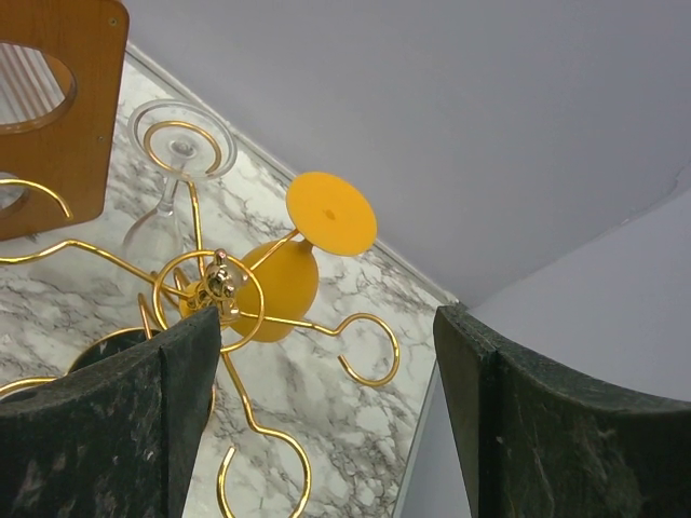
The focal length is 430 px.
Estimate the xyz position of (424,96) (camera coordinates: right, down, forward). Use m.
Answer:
(0.107, -0.228, 0.588)

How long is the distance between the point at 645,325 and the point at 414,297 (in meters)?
0.361

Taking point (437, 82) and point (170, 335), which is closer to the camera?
point (170, 335)

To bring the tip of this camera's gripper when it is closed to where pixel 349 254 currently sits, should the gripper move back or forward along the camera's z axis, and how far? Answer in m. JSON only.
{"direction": "forward", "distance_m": 0.154}

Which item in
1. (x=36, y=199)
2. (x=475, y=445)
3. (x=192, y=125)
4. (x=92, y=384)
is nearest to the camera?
(x=92, y=384)

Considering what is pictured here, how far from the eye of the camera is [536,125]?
55.8cm

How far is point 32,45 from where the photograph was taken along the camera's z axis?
30.4 centimetres

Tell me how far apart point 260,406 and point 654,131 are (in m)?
0.591

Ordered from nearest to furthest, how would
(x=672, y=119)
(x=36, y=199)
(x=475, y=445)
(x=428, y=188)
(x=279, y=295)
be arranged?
(x=475, y=445) < (x=279, y=295) < (x=36, y=199) < (x=672, y=119) < (x=428, y=188)

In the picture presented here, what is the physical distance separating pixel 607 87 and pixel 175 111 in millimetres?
485

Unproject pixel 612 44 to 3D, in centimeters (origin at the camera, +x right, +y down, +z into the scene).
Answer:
(29.6, -24.1, 46.9)

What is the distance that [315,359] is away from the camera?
603 millimetres

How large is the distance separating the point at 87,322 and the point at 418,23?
1.750 feet

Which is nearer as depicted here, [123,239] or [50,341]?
[50,341]

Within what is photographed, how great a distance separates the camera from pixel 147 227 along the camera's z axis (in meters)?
0.557

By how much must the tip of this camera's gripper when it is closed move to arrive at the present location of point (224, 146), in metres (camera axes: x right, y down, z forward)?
(-0.081, -0.099, 0.151)

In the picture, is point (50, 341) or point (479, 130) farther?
point (479, 130)

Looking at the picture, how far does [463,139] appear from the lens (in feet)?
1.999

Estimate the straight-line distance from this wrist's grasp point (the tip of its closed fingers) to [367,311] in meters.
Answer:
0.548

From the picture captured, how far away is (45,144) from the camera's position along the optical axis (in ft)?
1.268

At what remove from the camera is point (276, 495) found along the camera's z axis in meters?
0.494

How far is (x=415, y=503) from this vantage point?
1.890ft

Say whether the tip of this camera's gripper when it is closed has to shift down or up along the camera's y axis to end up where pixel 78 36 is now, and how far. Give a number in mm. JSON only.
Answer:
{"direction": "up", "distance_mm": 187}

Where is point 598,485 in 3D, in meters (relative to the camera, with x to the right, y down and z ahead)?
(0.036, 0.032, 0.060)

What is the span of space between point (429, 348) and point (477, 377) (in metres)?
0.641

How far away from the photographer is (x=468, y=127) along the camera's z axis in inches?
23.40

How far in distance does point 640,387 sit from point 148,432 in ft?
1.622
